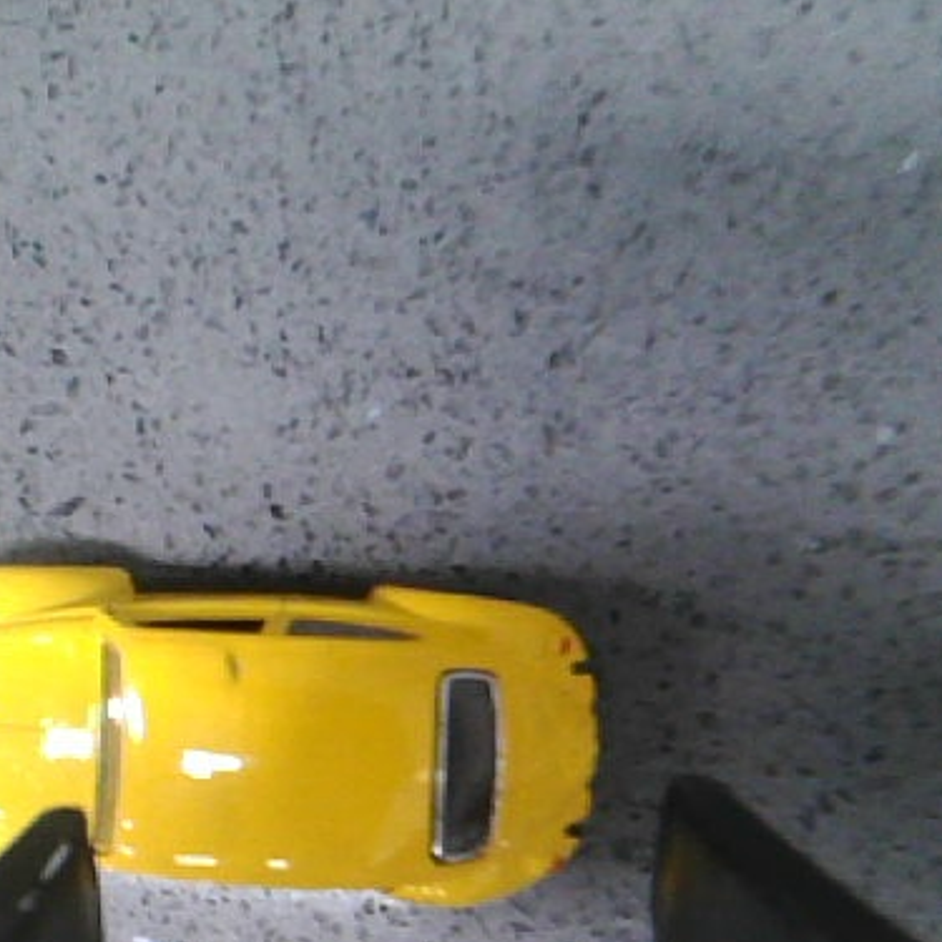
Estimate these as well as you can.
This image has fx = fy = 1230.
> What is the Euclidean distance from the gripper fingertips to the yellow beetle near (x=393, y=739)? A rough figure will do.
roughly 2 inches
